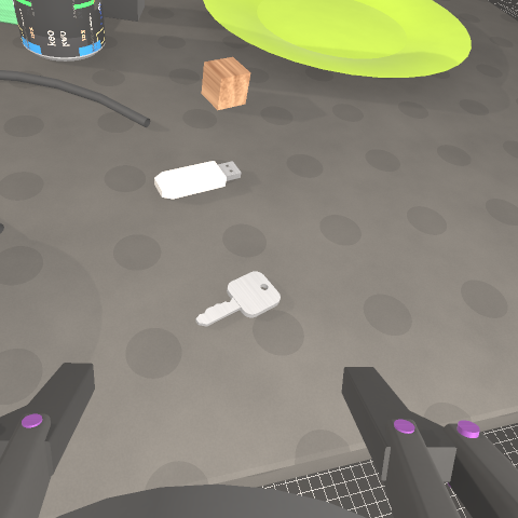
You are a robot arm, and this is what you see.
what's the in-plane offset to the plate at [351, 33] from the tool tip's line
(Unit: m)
0.128 right, 0.166 up
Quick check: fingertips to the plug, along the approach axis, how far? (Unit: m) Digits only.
0.146
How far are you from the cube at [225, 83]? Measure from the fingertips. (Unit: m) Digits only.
0.240
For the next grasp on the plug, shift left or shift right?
left
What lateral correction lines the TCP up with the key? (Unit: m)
0.012 right
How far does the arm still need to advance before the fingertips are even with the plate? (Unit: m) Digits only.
0.358
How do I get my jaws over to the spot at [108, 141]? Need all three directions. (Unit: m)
0.074 left, 0.067 up, 0.178 forward
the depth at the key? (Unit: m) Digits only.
0.217
